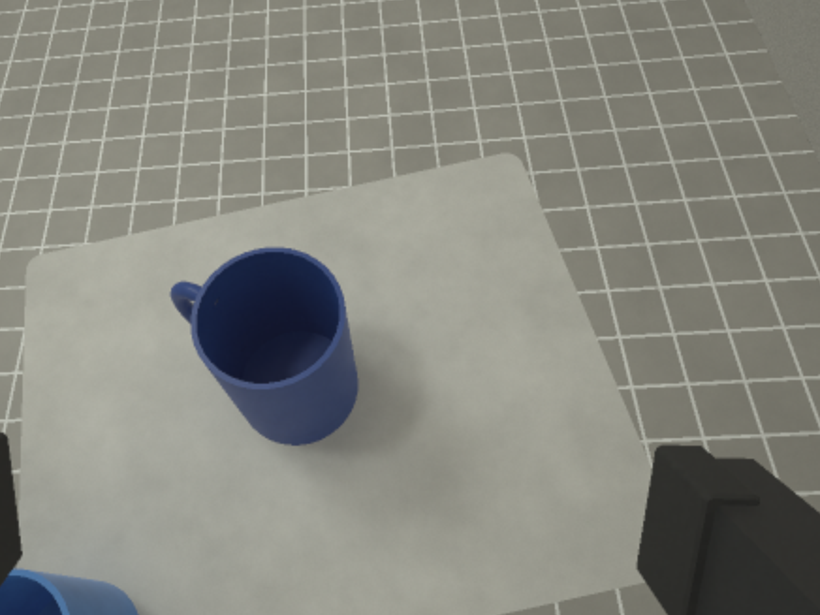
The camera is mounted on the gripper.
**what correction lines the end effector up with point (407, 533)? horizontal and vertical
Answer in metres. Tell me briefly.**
Correction is 0.043 m right and 0.175 m down.

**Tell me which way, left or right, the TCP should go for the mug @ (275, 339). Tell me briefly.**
Looks like left.

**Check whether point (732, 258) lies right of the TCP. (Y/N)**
Y

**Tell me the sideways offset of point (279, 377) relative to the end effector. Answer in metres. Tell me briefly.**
0.038 m left or so.

